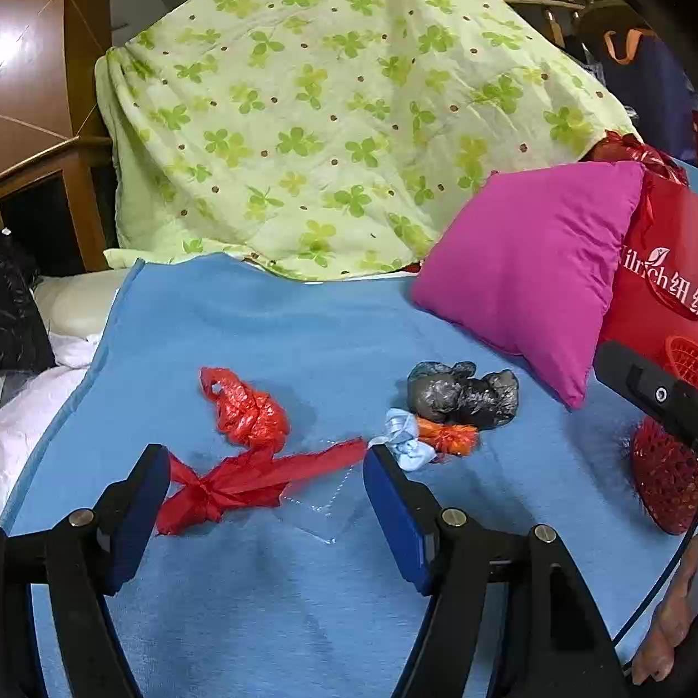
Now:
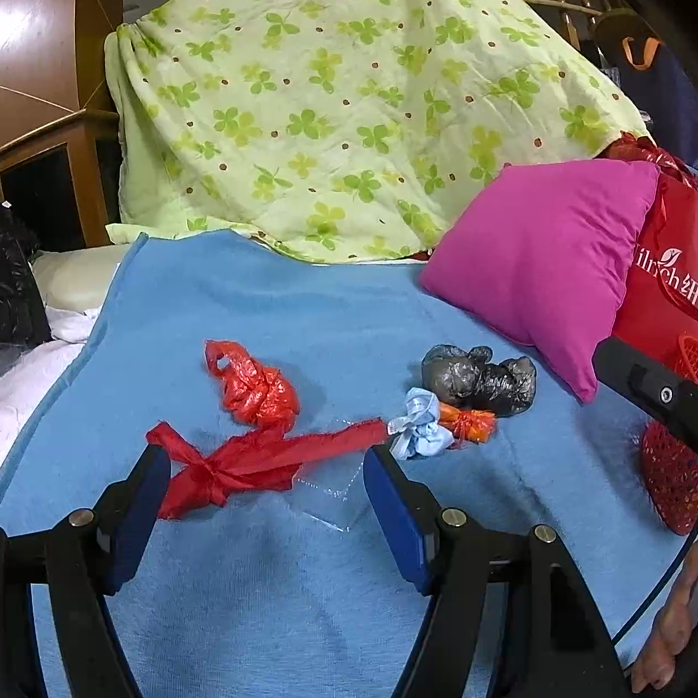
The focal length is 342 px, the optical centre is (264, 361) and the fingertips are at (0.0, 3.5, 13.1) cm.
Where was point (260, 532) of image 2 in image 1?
[253, 545]
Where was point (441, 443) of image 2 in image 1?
[422, 458]
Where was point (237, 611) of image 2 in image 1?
[232, 616]
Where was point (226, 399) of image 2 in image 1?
[220, 422]
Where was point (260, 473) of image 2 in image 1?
[251, 491]
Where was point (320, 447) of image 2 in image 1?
[307, 466]
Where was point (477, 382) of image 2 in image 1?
[458, 398]
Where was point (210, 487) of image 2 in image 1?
[206, 506]
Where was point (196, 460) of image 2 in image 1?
[192, 480]
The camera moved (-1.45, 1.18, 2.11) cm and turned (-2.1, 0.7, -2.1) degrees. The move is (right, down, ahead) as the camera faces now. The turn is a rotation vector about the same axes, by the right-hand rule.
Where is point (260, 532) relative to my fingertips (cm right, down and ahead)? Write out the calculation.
In image 1: (253, 545)
Lens distortion: too large to triangulate
Depth by eye ≈ 23.4 cm
Right of the camera ≈ -0.3 cm
Down from the camera ≈ 12.8 cm
Offset = (right, down, depth) − fingertips = (-0.3, 12.8, 23.4) − (0.0, 3.5, 13.1) = (-0.3, 9.3, 10.3) cm
Between the fingers? no
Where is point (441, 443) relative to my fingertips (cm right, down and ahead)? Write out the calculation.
In image 1: (422, 458)
Lens distortion: too large to triangulate
Depth by eye ≈ 25.6 cm
Right of the camera ≈ 15.0 cm
Down from the camera ≈ 6.9 cm
Offset = (right, down, depth) − fingertips = (15.0, 6.9, 25.6) − (0.0, 3.5, 13.1) = (15.0, 3.4, 12.5) cm
Between the fingers? no
